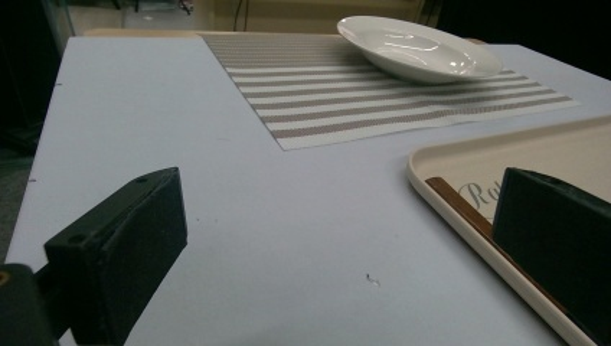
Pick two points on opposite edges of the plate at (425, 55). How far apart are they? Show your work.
Actual size ≈ 18.9 cm
Edges: (342, 35), (498, 72)
Size in the image = √((498 - 342)² + (72 - 35)²) = 160 px
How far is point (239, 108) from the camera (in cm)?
26.9
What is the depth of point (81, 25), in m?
2.287
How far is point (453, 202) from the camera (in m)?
0.193
